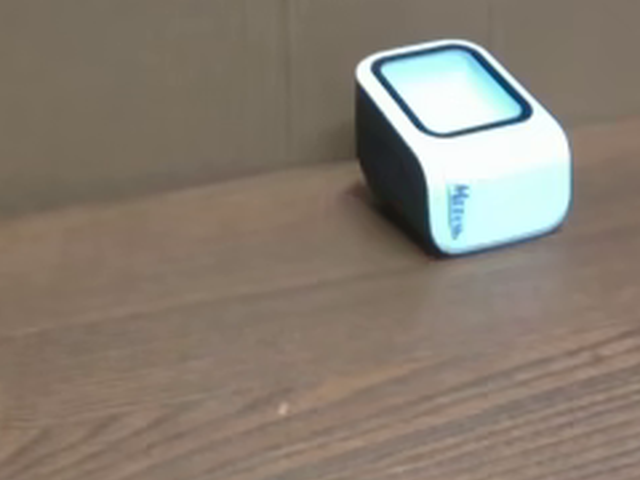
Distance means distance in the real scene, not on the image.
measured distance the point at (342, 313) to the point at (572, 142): 27.4 cm
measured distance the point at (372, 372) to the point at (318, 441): 5.6 cm
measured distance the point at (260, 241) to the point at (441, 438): 20.5 cm
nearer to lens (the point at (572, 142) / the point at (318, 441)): the point at (318, 441)
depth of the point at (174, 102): 59.2 cm
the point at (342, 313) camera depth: 46.6 cm
